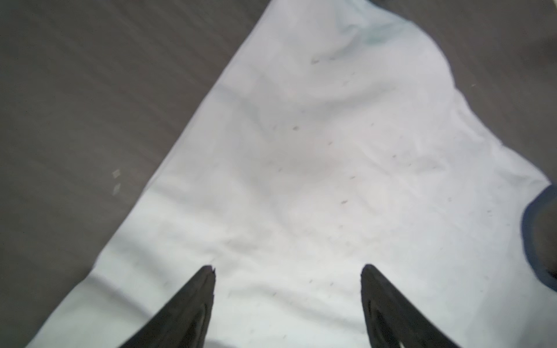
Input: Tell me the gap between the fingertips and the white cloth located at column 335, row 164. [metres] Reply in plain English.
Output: The fingertips are 0.128 m from the white cloth.
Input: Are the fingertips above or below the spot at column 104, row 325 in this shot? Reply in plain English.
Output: The fingertips appear above the spot at column 104, row 325 in the shot.
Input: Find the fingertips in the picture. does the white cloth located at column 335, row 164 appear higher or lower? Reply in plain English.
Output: The white cloth located at column 335, row 164 is higher in the picture.
